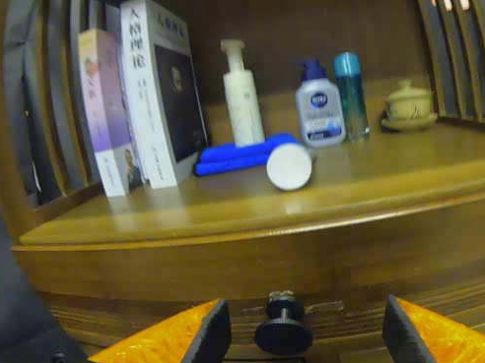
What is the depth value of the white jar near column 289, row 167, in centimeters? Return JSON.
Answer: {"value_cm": 26}
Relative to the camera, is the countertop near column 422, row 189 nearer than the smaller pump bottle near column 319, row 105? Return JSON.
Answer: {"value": true}
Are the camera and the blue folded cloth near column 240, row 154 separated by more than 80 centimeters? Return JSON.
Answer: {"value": false}
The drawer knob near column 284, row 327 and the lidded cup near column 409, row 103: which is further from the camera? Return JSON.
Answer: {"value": "lidded cup"}
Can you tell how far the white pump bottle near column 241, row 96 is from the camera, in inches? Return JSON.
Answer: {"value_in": 17}
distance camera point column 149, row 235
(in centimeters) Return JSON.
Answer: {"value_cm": 23}
